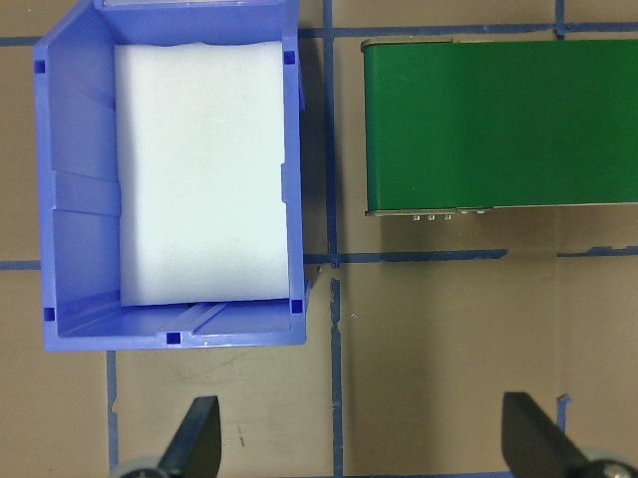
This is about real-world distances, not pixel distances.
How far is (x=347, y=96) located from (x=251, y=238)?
0.597 feet

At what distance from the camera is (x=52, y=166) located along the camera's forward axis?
35.8cm

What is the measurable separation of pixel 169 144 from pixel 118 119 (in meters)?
0.057

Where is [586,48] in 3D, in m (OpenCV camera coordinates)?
(0.238, -0.173, 0.415)

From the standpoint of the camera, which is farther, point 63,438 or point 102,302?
point 63,438

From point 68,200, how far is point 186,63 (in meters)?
0.181

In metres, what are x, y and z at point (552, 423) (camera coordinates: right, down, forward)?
(0.061, 0.049, 0.121)

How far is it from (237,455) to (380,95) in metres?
0.400

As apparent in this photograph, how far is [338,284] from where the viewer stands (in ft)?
1.617

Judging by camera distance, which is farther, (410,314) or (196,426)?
(410,314)

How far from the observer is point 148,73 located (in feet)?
1.504

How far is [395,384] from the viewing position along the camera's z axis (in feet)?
1.622

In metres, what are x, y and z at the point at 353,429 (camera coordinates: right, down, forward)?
(0.033, 0.205, 0.496)

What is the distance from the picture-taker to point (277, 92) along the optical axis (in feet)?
1.502

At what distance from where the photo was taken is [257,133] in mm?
459

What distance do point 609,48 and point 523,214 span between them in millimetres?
171

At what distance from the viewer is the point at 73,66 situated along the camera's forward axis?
392mm

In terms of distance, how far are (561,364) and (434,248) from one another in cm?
18.5

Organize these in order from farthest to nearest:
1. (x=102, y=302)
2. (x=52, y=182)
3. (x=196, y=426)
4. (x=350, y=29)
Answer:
(x=350, y=29) > (x=102, y=302) > (x=52, y=182) > (x=196, y=426)

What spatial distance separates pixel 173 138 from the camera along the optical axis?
0.459 m

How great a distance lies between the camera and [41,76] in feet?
1.171

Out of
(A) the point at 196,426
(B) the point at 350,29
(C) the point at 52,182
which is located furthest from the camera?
(B) the point at 350,29

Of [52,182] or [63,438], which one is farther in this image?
[63,438]
